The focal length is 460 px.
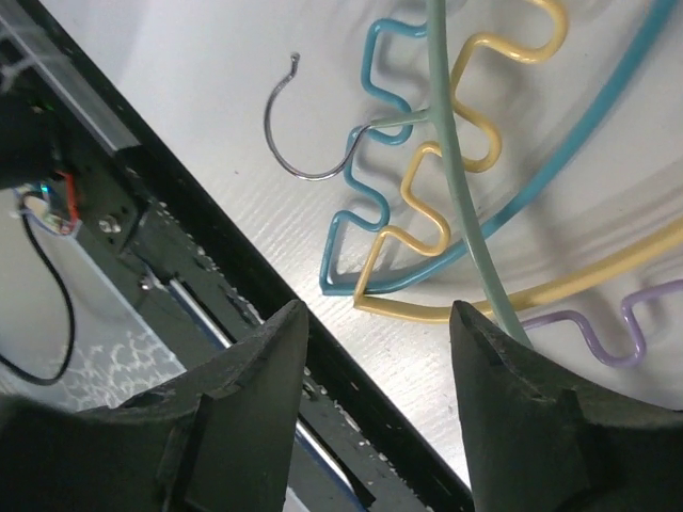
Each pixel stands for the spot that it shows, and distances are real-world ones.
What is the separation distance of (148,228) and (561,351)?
293 mm

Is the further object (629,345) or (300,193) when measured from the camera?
(300,193)

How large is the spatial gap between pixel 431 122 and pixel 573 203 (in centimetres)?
7.0

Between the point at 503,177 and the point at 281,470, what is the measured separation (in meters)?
0.151

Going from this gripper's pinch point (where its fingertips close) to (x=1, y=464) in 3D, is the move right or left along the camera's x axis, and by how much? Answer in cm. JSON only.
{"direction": "left", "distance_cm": 3.7}

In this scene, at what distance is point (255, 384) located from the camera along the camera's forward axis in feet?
0.283

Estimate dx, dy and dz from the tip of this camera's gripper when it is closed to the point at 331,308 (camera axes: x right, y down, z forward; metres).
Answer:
(-0.018, 0.016, 0.143)

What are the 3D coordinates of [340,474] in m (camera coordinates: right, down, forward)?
(0.000, 0.168, 0.355)

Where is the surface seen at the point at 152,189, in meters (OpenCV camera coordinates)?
(-0.132, -0.047, 0.336)

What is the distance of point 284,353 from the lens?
11.1 cm

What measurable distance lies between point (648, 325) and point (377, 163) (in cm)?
14.6

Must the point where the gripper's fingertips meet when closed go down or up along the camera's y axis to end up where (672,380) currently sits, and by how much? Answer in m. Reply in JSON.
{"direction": "down", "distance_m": 0.039}

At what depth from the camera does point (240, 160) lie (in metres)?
0.282

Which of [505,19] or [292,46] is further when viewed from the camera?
[292,46]

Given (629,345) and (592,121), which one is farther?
(629,345)

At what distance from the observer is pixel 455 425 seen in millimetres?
277

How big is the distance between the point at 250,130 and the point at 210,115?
0.100ft

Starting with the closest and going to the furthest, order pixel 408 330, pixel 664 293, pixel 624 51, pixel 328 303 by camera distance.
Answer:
1. pixel 624 51
2. pixel 664 293
3. pixel 408 330
4. pixel 328 303

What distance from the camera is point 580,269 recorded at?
19.1cm

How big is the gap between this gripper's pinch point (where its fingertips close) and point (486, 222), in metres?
0.088

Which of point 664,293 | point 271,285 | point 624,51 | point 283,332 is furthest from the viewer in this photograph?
point 271,285

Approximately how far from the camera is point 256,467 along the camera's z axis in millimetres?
88

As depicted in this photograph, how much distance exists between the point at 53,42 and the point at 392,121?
26.9 cm

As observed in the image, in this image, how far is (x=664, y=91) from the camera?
0.156m

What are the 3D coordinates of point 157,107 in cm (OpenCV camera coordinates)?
(-11.6, -9.5, 30.2)

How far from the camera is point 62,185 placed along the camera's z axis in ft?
1.232

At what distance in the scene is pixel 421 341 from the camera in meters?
0.264
